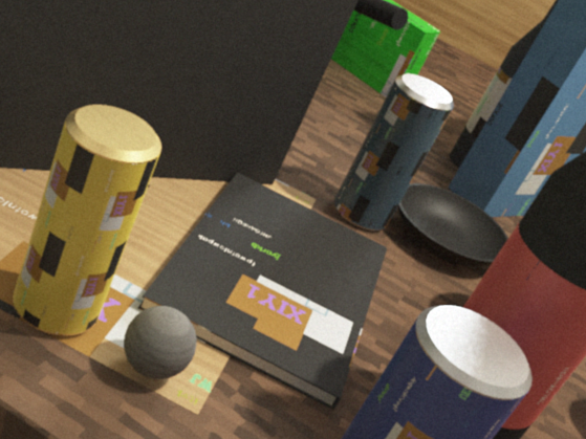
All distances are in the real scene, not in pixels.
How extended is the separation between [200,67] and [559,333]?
1.049ft

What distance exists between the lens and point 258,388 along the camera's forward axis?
0.54 meters

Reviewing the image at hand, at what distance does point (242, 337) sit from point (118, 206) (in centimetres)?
14.2

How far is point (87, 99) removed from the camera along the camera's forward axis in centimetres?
61.3

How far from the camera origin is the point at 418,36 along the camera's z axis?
100.5 cm

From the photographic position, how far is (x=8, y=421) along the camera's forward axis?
1.482 ft

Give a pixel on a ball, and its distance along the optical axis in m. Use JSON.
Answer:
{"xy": [159, 343], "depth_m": 0.482}

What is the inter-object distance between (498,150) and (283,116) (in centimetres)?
25.4

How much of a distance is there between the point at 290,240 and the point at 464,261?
0.17 metres

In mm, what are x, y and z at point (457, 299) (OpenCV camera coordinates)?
(138, 67, 725)

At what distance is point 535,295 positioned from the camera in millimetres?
495

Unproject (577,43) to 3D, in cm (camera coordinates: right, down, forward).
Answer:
(25.7, -16.0, 78.4)

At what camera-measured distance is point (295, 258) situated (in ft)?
2.15

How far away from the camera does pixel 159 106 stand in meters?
0.65

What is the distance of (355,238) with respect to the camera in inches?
28.21
